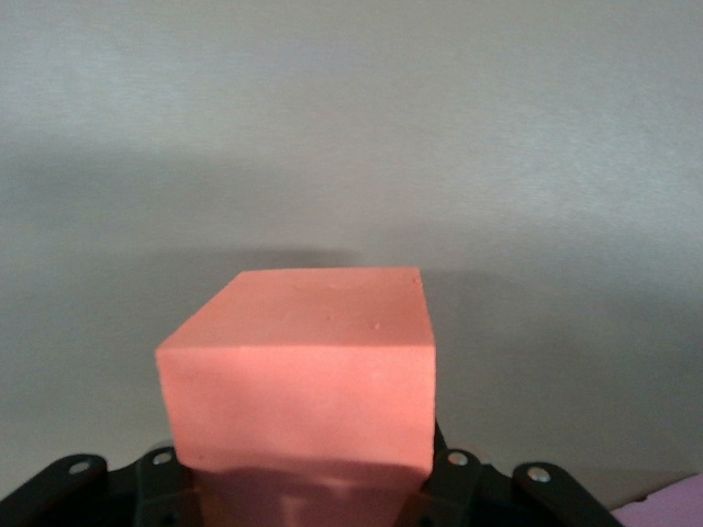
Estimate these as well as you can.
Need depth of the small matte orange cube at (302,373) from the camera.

0.09 m

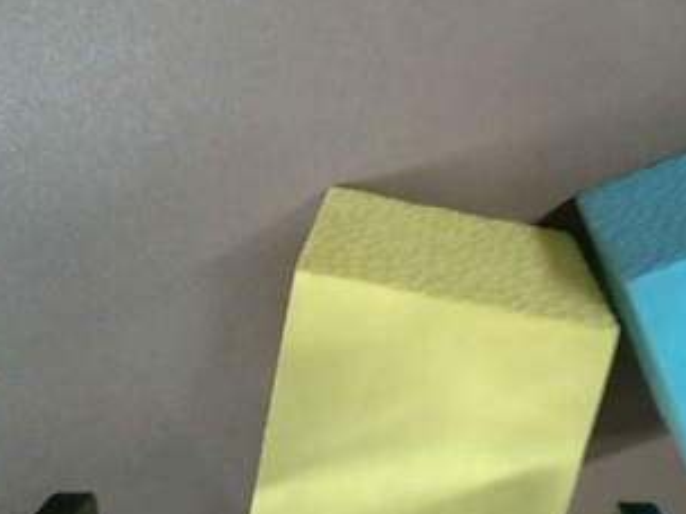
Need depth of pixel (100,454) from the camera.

0.24 m

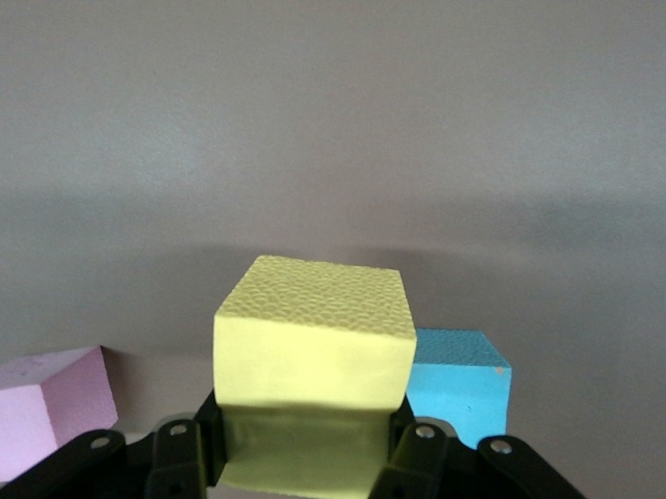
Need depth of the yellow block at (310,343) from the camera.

0.12 m

